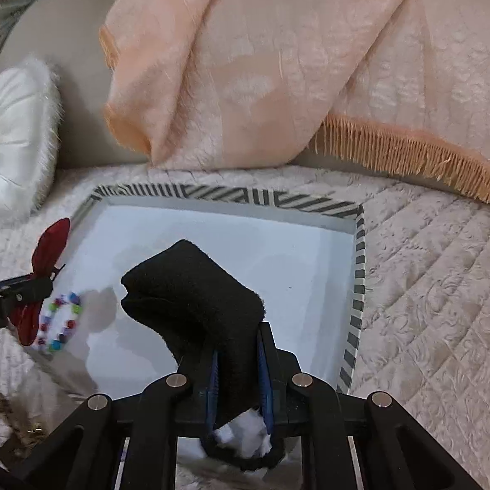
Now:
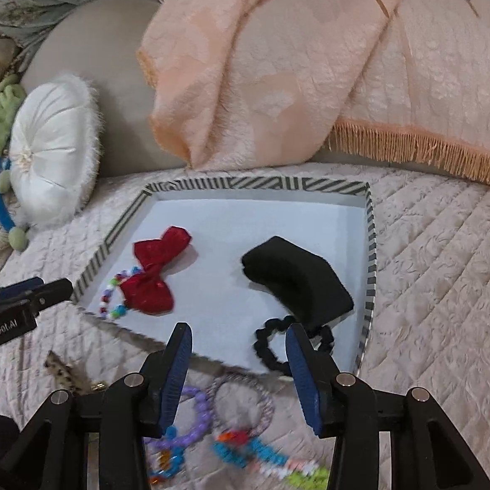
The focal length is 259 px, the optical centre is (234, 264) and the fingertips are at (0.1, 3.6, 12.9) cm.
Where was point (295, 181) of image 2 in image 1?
[265, 195]
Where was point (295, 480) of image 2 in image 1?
out of view
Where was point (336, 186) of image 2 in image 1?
[318, 206]
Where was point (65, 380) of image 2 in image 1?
[8, 413]
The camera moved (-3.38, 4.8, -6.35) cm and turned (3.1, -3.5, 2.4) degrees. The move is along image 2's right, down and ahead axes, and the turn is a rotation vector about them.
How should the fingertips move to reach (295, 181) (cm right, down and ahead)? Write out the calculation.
Same point in image 1: (265, 195)
Lens distortion: too large to triangulate
Depth by eye: about 30.0 cm
Right of the camera: about 7.5 cm
Down from the camera: about -10.2 cm
Offset = (right, down, depth) - fingertips = (7.5, -10.2, 30.0) - (0.1, 3.6, 12.9) = (7.4, -13.8, 17.1) cm
Between the fingers? no
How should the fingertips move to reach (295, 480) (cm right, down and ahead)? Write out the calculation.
Same point in image 1: out of view, so can't triangulate
Depth by eye: about 13.4 cm
Right of the camera: about 4.4 cm
Down from the camera: about 15.6 cm
Offset = (right, down, depth) - fingertips = (4.4, 15.6, 13.4) - (0.1, 3.6, 12.9) = (4.3, 12.0, 0.5) cm
Between the fingers? no
